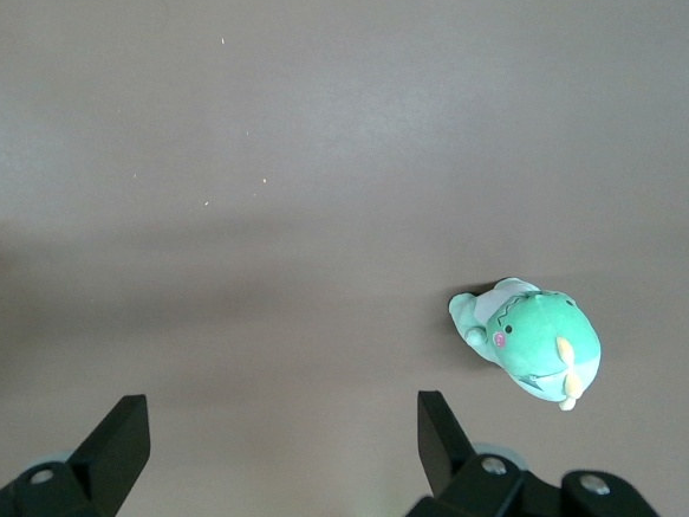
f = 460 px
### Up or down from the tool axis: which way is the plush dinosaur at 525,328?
Shift down.

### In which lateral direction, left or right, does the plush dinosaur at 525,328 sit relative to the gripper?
Easy: right.

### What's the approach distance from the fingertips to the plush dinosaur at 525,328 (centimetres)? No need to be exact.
That'd be 28 centimetres.

